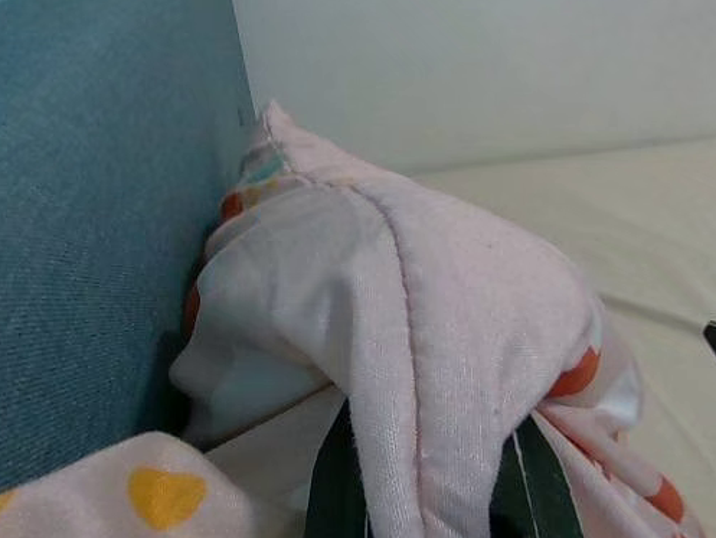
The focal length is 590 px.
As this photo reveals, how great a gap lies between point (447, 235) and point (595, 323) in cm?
3.4

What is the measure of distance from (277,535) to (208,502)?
0.012m

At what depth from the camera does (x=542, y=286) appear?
10.0cm

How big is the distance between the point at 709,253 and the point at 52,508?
0.764 meters

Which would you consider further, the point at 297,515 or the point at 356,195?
the point at 356,195

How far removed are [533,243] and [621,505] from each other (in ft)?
0.163

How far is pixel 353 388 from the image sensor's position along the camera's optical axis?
2.89 inches

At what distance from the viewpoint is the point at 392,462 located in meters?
0.067

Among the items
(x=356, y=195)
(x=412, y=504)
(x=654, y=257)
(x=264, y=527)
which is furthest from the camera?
(x=654, y=257)

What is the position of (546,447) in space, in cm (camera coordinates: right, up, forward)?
(2.4, -2.2, 7.3)

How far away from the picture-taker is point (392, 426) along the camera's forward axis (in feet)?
0.227

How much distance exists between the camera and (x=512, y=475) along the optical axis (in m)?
0.070

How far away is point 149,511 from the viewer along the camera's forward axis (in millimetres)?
85

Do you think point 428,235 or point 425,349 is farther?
point 428,235

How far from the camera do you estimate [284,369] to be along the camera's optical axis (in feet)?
0.394

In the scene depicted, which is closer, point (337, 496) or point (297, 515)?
point (337, 496)

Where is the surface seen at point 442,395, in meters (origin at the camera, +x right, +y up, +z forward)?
(0.010, -0.015, 0.071)

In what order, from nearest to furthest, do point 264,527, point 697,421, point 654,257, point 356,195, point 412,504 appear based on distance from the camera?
1. point 412,504
2. point 264,527
3. point 356,195
4. point 697,421
5. point 654,257

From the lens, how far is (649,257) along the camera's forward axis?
692 mm

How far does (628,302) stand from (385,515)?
0.651m

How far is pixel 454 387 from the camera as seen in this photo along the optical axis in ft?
0.235

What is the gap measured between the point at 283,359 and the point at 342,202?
0.034 meters

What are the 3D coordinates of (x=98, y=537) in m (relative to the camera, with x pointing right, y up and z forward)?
(-0.033, -0.034, 0.078)
